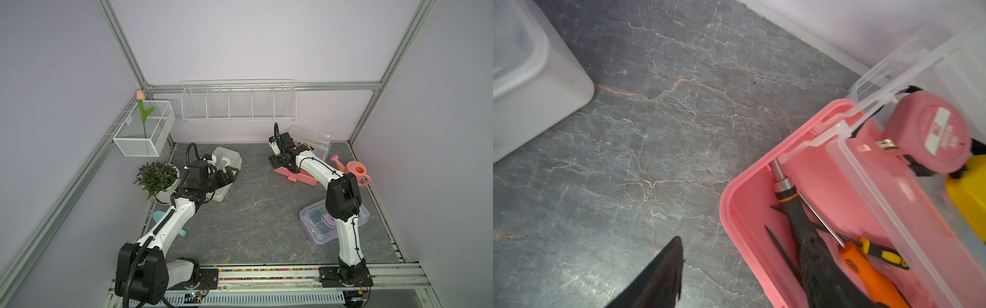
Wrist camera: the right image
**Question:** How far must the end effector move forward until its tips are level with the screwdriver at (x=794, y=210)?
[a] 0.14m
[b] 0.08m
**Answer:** b

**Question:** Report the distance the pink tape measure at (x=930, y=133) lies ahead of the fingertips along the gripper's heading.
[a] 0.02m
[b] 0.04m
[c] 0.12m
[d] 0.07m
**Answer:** d

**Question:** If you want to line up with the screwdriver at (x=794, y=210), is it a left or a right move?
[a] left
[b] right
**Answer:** b

